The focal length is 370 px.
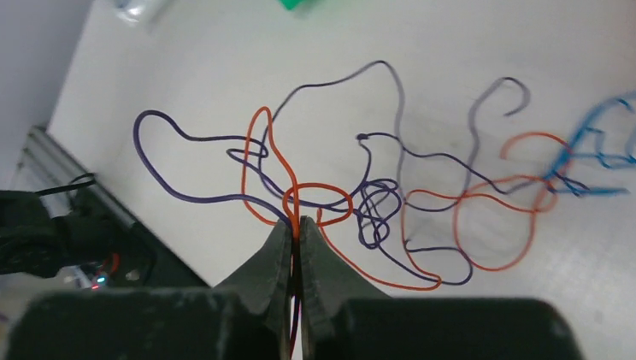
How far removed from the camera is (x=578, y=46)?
0.832 feet

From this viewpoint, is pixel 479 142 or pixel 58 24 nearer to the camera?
pixel 479 142

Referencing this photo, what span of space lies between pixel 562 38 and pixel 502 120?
0.211ft

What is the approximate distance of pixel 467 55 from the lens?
285 mm

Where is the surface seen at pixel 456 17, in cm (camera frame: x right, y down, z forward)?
(10.6, -12.6, 29.1)

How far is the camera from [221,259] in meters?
0.38

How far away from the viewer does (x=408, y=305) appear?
33 millimetres

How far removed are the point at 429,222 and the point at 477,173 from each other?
0.165 ft

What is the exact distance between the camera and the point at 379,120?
12.28 inches

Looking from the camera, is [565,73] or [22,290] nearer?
[565,73]

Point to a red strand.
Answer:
[290, 195]

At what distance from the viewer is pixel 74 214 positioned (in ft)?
1.63

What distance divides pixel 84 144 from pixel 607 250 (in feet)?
1.94

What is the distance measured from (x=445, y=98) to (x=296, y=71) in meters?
0.14

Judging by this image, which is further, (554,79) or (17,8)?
(17,8)

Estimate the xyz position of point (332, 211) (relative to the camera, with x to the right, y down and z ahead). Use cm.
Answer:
(1.1, 2.7, 32.5)

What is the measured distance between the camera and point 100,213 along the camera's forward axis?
0.47 m

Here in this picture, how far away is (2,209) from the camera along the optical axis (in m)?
0.38
